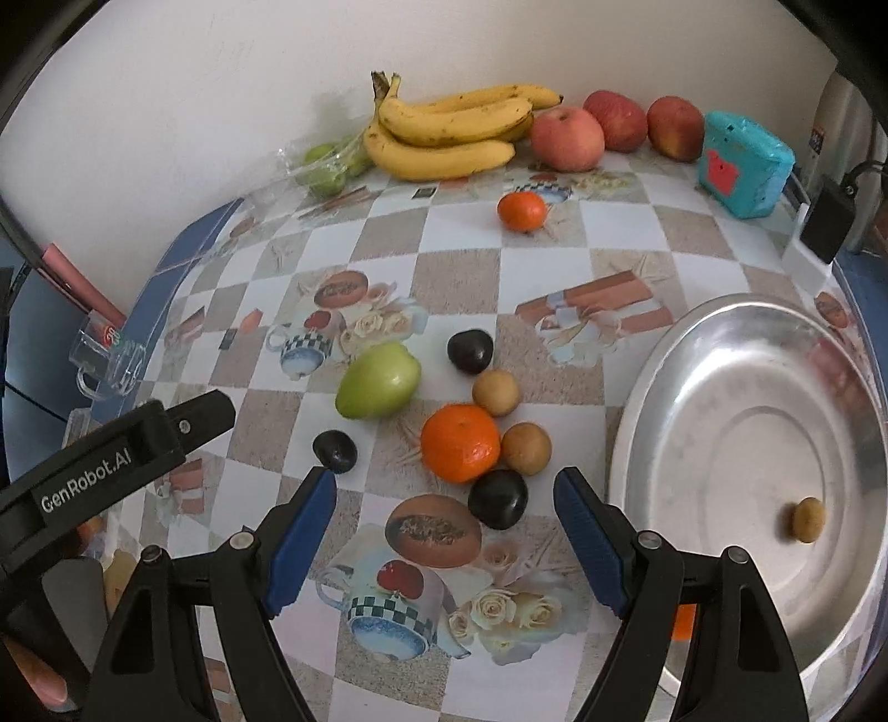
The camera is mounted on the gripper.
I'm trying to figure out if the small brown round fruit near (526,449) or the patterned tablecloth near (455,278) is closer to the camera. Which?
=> small brown round fruit
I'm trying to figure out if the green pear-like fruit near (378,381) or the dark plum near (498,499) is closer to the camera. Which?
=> dark plum
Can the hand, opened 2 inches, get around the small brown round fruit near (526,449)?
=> yep
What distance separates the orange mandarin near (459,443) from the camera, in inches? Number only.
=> 6.2
